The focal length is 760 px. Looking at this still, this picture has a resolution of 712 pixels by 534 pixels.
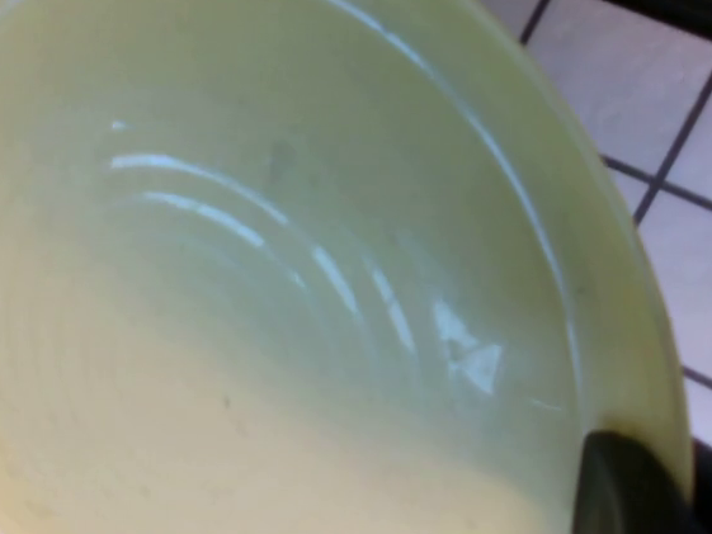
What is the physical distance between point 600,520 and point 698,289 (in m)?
0.137

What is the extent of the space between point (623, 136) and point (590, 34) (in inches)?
1.26

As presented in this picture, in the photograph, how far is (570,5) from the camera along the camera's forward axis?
0.235m

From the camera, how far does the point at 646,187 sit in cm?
22.7

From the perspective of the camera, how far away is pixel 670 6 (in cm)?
21.5

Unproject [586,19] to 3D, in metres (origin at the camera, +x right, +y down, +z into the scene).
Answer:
(0.068, -0.074, 0.233)

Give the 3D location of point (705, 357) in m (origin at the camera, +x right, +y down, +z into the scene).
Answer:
(0.098, 0.025, 0.221)

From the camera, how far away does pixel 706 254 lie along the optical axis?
220 mm

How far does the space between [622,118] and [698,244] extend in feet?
0.138

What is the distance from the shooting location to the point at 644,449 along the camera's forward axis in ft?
0.350

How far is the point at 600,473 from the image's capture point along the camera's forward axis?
0.341ft

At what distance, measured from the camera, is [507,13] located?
9.49 inches

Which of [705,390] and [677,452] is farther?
[705,390]

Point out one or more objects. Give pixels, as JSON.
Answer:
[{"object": "plate", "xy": [251, 292]}]

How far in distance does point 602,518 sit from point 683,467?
13 millimetres

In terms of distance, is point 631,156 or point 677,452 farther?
point 631,156

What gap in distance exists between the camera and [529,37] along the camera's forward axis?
23.9cm
